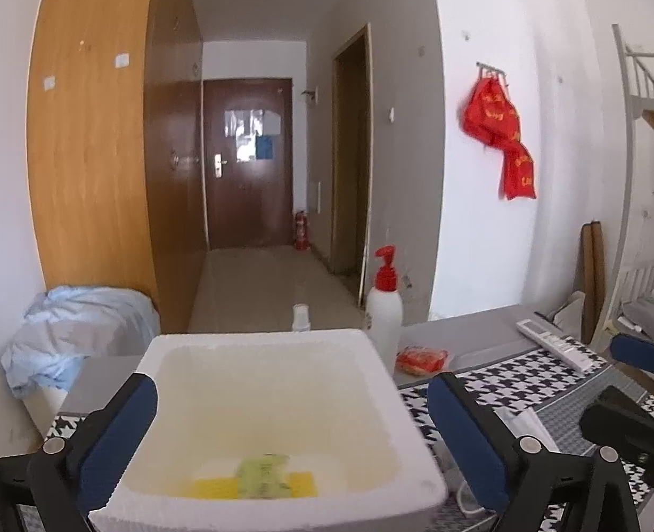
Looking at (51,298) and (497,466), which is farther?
(51,298)

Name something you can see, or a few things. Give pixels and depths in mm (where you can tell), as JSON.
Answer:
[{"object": "green tissue pack", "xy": [265, 477]}, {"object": "white foam box", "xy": [401, 420], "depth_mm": 172}]

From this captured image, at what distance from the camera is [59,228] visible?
1.064 metres

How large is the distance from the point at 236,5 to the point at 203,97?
4.114 ft

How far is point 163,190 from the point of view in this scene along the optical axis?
149.5 cm

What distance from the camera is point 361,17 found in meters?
1.863

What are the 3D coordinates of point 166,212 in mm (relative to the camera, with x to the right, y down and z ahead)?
(-837, -291, 1570)

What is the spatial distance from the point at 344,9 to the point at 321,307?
8.051 feet

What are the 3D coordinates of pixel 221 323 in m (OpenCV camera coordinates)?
(-0.708, 0.389, 2.104)

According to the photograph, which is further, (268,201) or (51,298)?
(268,201)

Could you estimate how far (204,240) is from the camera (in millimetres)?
3480

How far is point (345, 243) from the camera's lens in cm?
297.8

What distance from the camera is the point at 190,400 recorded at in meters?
0.244

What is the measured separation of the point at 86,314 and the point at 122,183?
1.793ft

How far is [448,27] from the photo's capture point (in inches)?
45.65

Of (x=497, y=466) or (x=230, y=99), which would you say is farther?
(x=230, y=99)

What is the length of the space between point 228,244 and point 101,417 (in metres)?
3.900

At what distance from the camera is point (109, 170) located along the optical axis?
1.073 meters
